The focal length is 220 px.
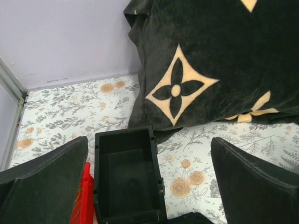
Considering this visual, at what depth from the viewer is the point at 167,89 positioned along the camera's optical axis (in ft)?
1.451

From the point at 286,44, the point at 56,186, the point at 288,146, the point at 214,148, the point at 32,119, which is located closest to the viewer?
the point at 56,186

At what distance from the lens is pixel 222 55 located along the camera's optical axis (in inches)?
16.16

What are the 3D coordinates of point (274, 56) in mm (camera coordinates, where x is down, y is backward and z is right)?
(-106, -406, 240)

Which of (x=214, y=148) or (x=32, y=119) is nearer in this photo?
(x=214, y=148)

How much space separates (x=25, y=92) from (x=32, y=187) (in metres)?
0.685

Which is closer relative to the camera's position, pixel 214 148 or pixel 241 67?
pixel 214 148

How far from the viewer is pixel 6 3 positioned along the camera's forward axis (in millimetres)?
487

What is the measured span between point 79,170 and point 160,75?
34.2cm

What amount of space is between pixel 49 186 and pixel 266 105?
0.482 meters

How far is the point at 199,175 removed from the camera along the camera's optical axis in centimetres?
45.1

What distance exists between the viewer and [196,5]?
42.8 centimetres

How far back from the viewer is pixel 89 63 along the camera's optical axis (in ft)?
2.088

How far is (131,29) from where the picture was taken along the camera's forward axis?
521 mm

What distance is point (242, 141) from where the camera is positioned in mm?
495

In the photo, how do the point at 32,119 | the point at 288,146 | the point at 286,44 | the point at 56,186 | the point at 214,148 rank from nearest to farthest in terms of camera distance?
the point at 56,186 → the point at 214,148 → the point at 286,44 → the point at 288,146 → the point at 32,119

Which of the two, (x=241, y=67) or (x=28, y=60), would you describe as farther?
(x=28, y=60)

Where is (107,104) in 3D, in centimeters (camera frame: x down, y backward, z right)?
(-2.2, -60.0, -11.8)

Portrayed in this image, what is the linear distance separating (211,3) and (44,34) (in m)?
0.414

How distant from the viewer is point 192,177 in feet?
1.478

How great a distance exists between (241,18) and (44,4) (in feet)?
1.432

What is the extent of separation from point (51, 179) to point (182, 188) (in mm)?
380

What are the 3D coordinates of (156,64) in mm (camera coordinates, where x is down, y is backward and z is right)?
(-101, -460, 14)
